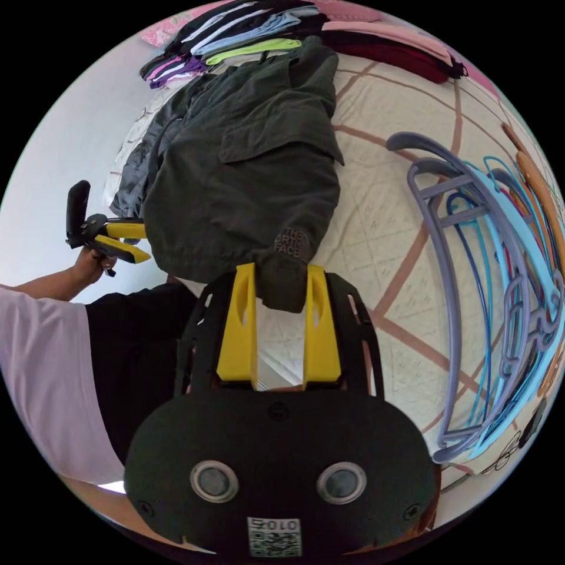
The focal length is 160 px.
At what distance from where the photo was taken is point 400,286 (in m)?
0.16

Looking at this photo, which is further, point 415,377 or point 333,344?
point 415,377

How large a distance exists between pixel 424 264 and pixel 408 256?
2.3cm

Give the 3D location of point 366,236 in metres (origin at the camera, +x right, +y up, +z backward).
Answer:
(0.099, 0.061, -0.173)

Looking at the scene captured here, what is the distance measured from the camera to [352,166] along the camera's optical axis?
0.551ft

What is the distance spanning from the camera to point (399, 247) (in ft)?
0.52

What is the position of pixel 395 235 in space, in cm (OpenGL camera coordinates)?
(13.1, 6.2, -16.0)

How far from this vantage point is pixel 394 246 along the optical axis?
162mm

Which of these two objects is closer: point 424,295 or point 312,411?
point 312,411

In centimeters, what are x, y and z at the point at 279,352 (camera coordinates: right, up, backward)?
(-0.5, -9.1, -22.4)

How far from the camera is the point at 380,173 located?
15.6 cm

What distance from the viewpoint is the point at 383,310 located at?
17.1cm

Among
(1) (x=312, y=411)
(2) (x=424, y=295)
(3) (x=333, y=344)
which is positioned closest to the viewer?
(1) (x=312, y=411)

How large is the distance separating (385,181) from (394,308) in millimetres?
157

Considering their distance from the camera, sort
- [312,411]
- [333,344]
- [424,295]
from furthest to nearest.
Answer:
[424,295] → [333,344] → [312,411]

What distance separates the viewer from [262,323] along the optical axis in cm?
23.0

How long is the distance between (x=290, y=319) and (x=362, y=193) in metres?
0.19

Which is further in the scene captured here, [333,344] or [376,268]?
[376,268]

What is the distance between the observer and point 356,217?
0.18m

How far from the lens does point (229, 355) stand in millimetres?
65

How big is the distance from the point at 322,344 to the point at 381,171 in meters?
0.22

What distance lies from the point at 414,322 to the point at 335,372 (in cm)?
16.6
